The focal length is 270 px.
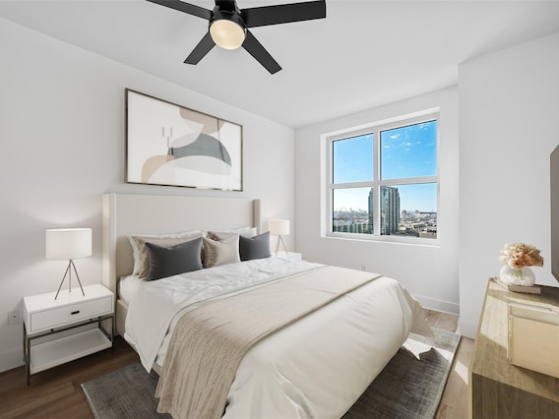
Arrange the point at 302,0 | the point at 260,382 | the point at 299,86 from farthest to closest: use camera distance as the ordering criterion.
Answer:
1. the point at 299,86
2. the point at 302,0
3. the point at 260,382

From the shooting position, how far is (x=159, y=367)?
5.74ft

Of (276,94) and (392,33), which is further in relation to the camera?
(276,94)

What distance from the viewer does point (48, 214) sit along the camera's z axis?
239 cm

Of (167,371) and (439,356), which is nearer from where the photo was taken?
(167,371)

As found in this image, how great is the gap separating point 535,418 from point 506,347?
12.1 inches

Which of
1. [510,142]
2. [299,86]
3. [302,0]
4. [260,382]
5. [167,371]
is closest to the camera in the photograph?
[260,382]

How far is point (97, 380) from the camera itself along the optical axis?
2.00m

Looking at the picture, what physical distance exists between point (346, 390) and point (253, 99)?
340 cm

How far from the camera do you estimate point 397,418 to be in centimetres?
163

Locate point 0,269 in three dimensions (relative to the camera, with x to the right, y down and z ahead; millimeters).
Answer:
(-2224, 483, 2169)

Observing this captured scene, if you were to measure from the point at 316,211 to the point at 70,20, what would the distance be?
147 inches

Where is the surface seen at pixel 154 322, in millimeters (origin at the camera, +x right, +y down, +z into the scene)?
(-842, 757, 1816)

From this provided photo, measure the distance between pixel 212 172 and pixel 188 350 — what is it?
2.49m

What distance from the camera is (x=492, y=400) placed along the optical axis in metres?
0.85

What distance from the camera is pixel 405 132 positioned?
388cm

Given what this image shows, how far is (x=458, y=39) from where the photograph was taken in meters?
2.37

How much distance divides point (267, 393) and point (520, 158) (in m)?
2.90

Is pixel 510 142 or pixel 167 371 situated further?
pixel 510 142

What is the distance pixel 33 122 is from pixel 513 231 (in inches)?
172

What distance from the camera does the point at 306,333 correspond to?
4.64ft

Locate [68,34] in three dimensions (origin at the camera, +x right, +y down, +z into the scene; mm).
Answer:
(-1844, -1527, 2369)

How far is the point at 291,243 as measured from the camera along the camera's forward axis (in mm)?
4900
